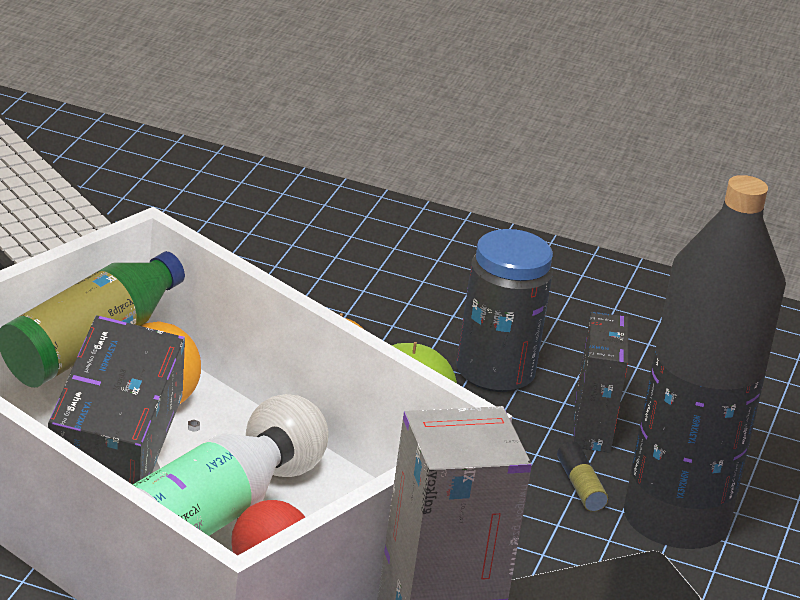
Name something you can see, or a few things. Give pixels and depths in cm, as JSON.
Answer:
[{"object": "ball", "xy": [298, 428], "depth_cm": 197.9}, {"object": "box", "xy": [122, 396], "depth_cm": 189.6}]

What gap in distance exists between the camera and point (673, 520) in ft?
6.528

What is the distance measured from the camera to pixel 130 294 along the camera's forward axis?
2.026 metres

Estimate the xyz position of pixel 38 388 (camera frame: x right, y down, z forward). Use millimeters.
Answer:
(-302, 74, 2084)

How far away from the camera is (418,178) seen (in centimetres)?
380.7

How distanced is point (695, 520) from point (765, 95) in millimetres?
2294

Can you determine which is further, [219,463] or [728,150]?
[728,150]

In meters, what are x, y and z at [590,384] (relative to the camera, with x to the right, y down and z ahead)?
(0.158, 0.070, 2.071)

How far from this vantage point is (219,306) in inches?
82.35

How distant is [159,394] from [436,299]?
0.446 metres

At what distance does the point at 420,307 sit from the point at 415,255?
0.092 metres

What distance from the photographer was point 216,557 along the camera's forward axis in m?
1.729

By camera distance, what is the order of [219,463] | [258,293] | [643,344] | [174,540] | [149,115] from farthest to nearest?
[149,115], [643,344], [258,293], [219,463], [174,540]

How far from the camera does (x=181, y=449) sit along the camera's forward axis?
2034mm

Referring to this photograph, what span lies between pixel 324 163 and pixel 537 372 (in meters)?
1.654

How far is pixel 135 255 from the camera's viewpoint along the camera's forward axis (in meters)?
2.116

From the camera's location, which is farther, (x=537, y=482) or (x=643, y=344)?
(x=643, y=344)

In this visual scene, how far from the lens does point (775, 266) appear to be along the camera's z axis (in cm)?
189.8
